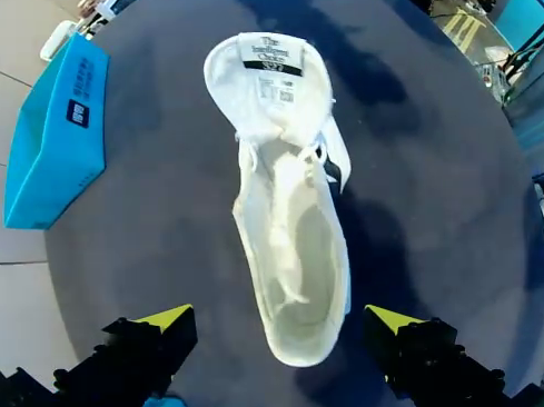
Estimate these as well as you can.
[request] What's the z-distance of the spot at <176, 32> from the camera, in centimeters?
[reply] 35.9 cm
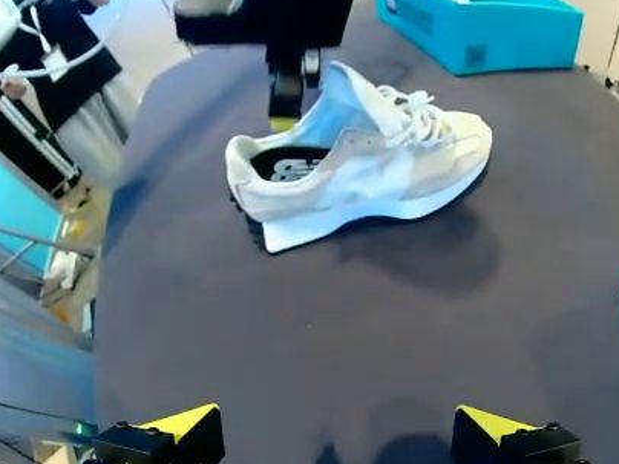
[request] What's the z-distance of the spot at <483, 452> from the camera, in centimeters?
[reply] 6.4 cm
